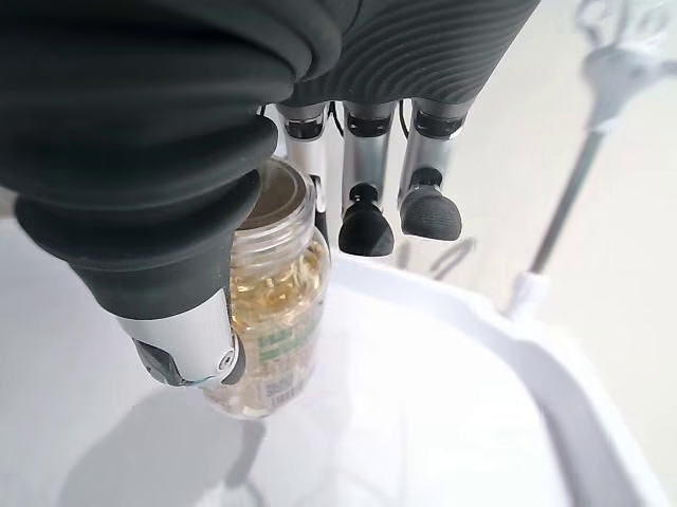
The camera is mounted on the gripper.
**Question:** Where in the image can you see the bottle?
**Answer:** 270,318

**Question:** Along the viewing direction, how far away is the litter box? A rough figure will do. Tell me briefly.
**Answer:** I can't find the litter box in this picture.

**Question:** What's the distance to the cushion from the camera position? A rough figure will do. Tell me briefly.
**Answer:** This image doesn't seem to have a cushion in it.

